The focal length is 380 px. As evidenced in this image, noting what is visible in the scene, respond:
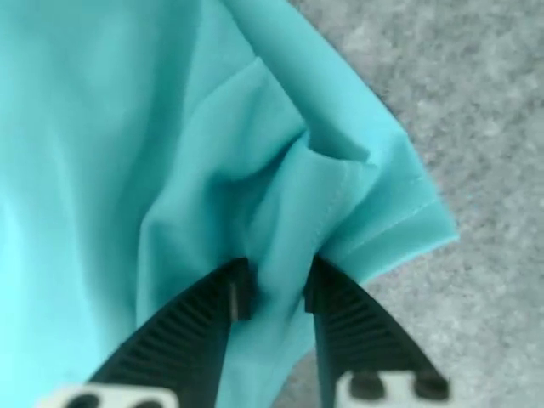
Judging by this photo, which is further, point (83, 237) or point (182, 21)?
point (83, 237)

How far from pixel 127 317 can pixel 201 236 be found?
4.1 centimetres

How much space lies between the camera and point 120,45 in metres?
0.101

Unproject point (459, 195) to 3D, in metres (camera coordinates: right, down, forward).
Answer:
(0.057, -0.003, 0.117)

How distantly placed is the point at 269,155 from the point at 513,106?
2.75 inches

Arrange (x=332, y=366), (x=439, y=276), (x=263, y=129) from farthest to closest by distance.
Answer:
(x=439, y=276)
(x=263, y=129)
(x=332, y=366)

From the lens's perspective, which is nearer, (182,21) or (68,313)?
(182,21)

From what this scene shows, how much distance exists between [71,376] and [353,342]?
108 mm

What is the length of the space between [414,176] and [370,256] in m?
0.027

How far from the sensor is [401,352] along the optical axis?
8.6 cm

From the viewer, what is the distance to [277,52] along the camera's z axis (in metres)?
0.098

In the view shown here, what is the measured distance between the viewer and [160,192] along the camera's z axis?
11.6cm

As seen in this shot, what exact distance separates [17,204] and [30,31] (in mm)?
50

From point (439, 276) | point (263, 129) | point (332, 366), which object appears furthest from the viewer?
point (439, 276)

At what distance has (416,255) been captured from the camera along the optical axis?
4.75 inches

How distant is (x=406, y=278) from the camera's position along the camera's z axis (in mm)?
127

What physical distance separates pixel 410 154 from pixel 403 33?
3.2 centimetres

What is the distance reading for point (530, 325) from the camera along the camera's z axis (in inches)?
5.15

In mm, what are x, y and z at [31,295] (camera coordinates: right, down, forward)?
(-80, 30, 128)

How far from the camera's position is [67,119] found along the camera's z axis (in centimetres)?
10.8

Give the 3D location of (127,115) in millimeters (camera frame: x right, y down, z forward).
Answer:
(-40, -25, 107)

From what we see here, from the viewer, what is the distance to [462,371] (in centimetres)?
13.9

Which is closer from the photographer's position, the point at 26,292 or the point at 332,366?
the point at 332,366
